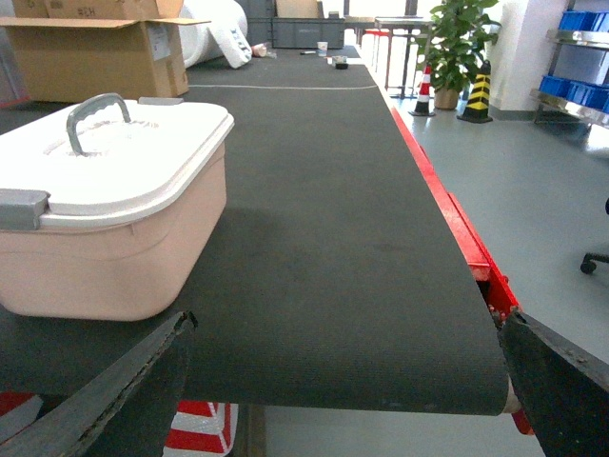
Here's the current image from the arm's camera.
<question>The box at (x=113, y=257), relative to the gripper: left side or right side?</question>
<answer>left</answer>
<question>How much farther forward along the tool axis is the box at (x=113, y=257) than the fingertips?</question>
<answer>0.202 m</answer>
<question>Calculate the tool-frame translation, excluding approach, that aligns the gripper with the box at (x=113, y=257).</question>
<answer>left: 0.187 m, down: 0.114 m</answer>
